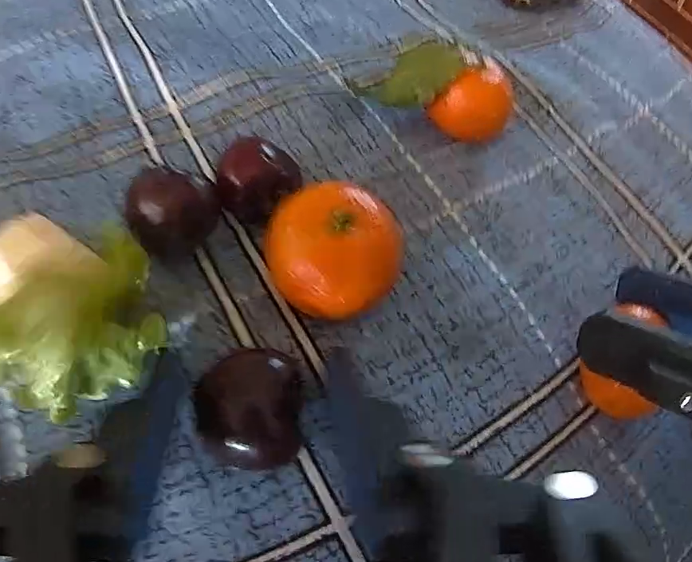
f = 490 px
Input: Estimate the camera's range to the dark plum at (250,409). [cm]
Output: 10.7 cm
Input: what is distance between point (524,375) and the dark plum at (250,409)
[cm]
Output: 8.8 cm
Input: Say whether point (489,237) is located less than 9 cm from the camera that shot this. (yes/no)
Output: No
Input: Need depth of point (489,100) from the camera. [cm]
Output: 17.5 cm
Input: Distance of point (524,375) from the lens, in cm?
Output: 14.7 cm
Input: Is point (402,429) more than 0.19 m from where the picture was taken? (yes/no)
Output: No
